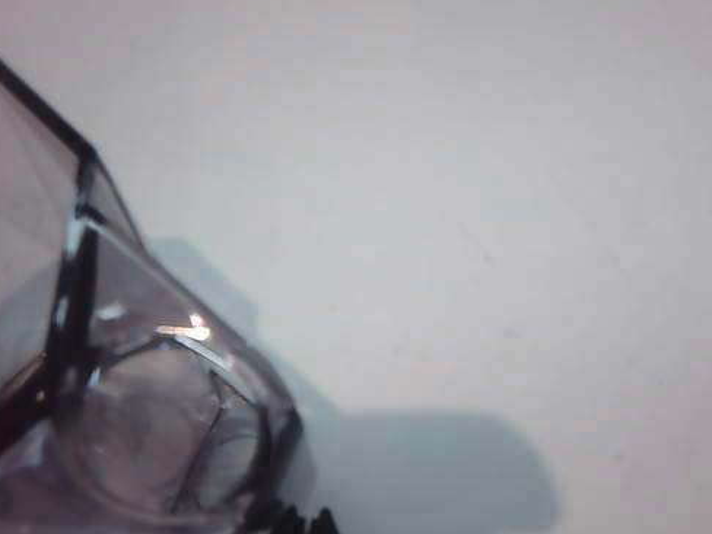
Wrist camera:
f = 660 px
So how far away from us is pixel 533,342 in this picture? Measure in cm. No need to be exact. 18
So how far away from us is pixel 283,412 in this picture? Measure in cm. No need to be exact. 18
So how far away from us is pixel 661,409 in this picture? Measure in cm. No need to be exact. 17
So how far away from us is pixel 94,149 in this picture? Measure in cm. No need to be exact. 22
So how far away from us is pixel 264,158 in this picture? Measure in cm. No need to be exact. 21
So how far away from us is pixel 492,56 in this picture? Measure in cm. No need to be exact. 23
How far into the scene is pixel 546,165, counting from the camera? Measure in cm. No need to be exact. 21
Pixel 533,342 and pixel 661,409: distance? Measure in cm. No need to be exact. 4
